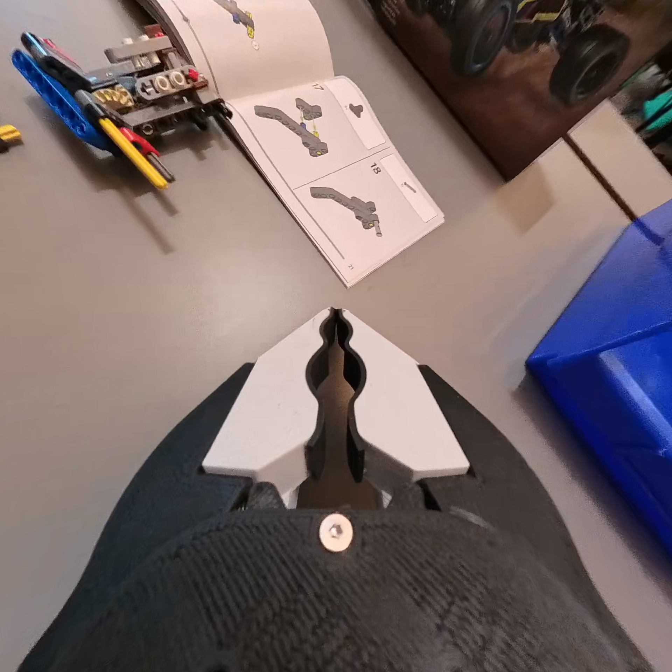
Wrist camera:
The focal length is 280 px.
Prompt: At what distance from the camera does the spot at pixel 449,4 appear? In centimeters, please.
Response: 20.9

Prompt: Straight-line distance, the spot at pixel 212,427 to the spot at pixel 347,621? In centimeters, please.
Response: 5.0

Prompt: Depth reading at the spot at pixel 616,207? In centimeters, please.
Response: 30.6

